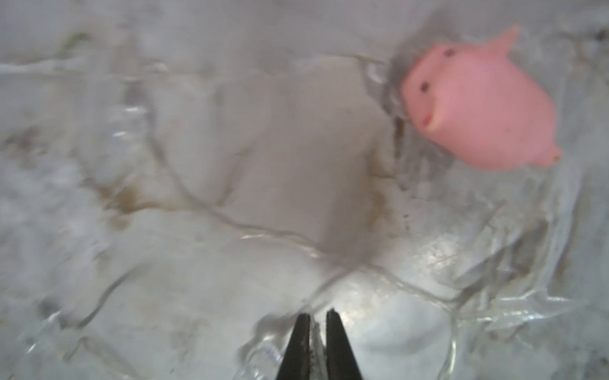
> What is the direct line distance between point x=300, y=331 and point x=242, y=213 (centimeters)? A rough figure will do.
6 centimeters.
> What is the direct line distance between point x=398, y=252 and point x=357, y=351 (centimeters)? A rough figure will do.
5 centimeters.
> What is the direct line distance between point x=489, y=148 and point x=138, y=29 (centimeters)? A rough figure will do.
15 centimeters.
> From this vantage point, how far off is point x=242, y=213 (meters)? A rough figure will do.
0.12 meters.
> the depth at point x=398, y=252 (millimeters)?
108 millimeters.
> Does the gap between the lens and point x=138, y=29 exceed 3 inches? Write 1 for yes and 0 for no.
1
